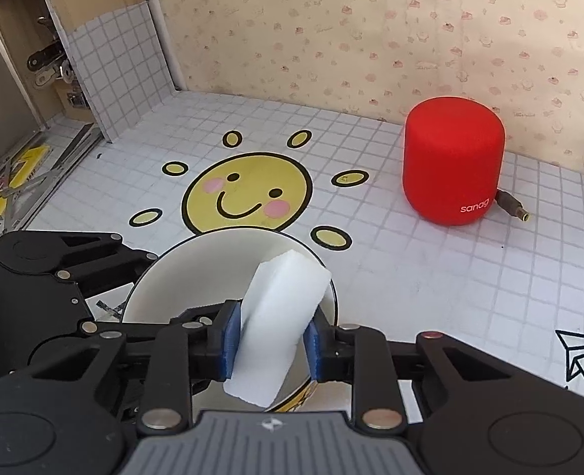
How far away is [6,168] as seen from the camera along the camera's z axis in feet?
1.442

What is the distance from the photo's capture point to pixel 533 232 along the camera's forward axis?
0.264m

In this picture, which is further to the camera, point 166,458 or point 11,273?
point 11,273

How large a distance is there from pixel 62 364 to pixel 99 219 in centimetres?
31.4

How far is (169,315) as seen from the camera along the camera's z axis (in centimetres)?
21.0

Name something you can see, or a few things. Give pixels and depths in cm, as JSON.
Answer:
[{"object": "white sponge", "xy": [277, 319], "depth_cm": 11.6}, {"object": "red speaker", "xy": [451, 165], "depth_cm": 23.6}, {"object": "yellow sun sticker", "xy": [246, 192], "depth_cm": 34.0}, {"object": "tiled counter", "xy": [448, 273], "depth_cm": 25.5}]

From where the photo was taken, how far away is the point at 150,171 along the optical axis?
385 millimetres

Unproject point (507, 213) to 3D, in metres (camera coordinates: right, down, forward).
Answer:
(0.183, -0.018, 0.281)

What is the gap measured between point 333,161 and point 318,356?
282 mm

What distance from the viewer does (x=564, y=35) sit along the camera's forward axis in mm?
216

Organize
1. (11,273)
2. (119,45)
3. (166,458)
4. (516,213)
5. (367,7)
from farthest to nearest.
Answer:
(119,45)
(367,7)
(516,213)
(11,273)
(166,458)

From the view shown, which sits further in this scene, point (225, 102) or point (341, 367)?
point (225, 102)

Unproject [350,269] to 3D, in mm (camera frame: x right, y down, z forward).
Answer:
(43, 23, 271)

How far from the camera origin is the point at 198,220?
0.325 metres

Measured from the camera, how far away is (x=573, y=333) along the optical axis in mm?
201

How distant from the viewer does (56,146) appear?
0.471 meters

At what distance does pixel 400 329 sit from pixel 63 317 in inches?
7.75

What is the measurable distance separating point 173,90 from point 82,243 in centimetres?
38.3
